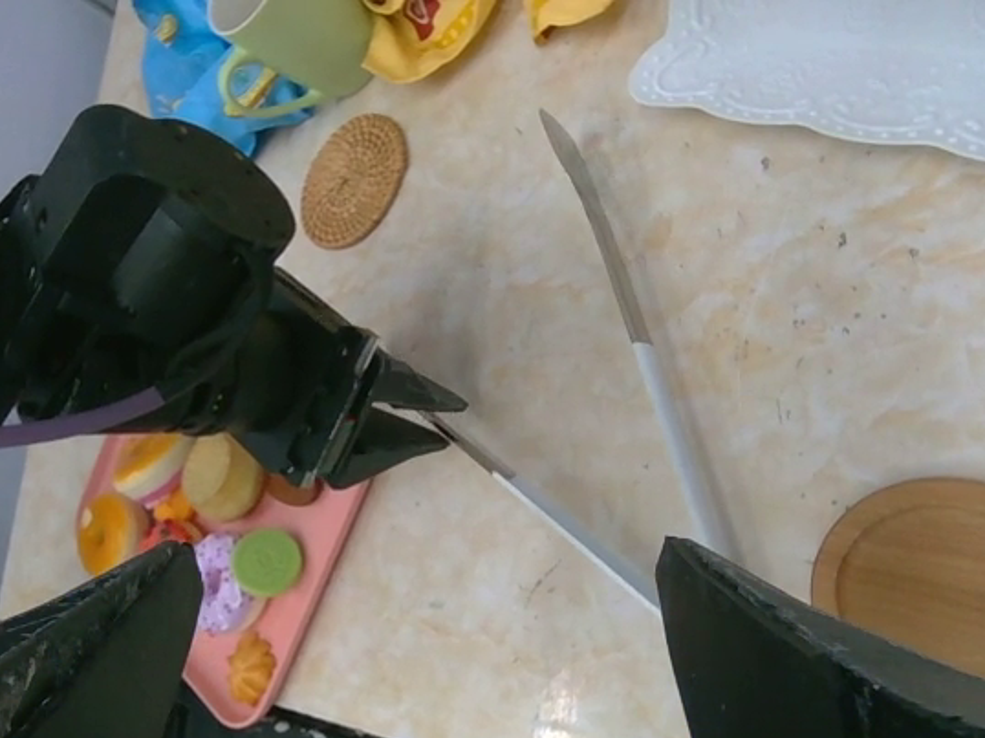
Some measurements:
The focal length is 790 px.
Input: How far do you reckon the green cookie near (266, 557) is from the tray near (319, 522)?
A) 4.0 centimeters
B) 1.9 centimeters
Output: A)
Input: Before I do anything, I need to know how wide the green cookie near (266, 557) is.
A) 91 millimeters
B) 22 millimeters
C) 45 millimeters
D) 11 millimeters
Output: C)
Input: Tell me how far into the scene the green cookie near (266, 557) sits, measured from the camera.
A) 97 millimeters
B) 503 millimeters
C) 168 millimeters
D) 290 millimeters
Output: B)
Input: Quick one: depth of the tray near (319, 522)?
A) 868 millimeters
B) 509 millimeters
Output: B)
